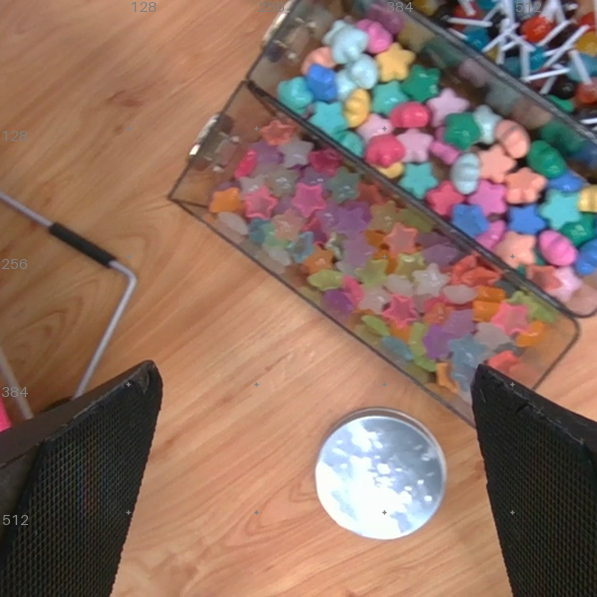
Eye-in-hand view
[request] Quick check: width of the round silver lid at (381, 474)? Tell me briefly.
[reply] The round silver lid at (381, 474): about 8.6 centimeters.
